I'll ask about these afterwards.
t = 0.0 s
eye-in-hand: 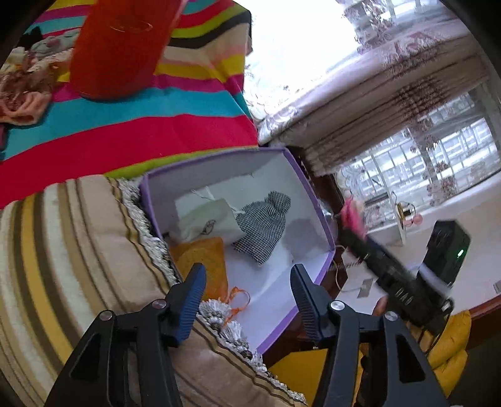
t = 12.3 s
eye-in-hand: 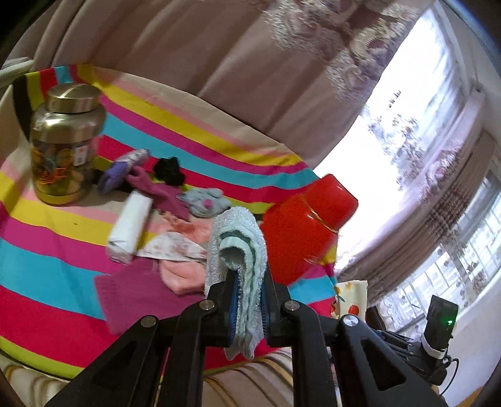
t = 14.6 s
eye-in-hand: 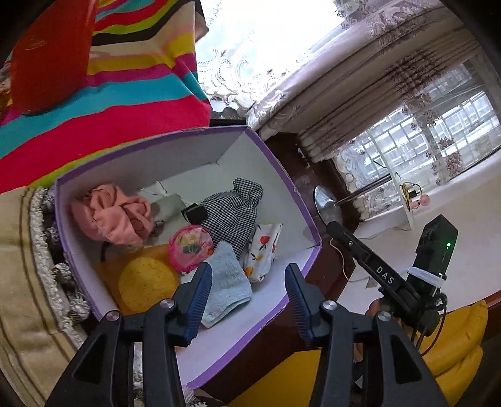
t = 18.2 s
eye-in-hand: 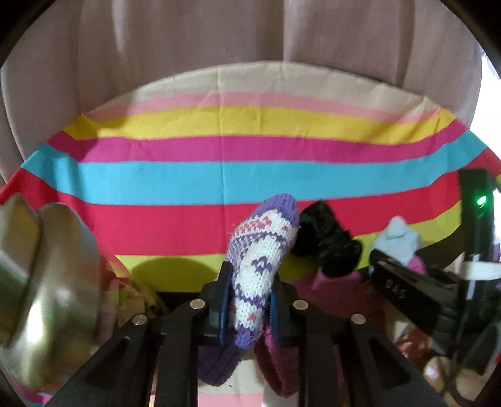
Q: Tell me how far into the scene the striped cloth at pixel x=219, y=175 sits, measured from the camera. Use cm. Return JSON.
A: {"answer_cm": 26.3}
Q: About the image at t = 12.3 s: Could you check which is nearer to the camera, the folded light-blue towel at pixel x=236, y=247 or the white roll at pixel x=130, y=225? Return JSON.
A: {"answer": "folded light-blue towel"}
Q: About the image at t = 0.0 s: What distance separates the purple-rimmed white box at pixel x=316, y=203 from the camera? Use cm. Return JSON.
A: {"answer_cm": 38.7}
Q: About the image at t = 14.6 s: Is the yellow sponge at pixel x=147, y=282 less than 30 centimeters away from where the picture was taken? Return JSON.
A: {"answer": true}
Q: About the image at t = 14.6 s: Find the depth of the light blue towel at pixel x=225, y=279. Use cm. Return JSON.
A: {"answer_cm": 26.5}
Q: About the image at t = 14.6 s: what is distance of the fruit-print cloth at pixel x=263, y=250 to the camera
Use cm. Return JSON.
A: {"answer_cm": 32.0}
